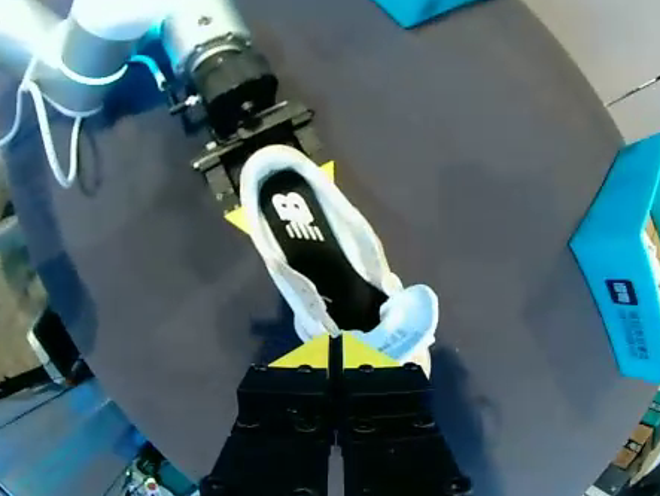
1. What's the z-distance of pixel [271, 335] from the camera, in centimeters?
33.9 centimeters
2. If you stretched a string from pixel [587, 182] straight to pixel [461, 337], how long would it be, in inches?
13.8 inches
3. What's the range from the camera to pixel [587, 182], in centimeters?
39.2 centimeters
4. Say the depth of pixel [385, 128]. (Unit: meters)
0.357 meters
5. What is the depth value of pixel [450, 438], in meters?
0.358 meters
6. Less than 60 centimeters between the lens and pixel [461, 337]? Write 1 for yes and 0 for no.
1
